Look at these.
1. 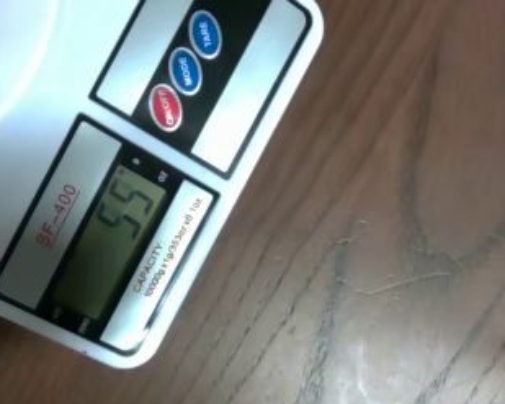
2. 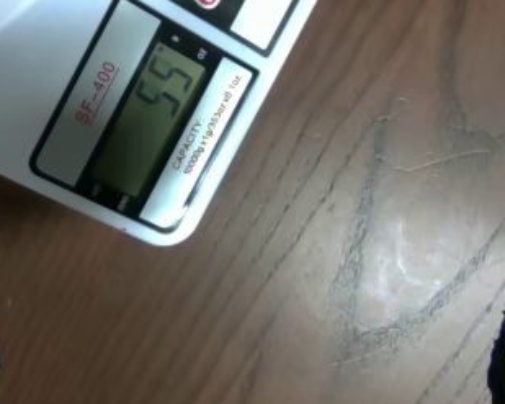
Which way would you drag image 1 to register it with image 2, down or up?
Up.

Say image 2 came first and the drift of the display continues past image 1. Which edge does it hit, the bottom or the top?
The bottom.

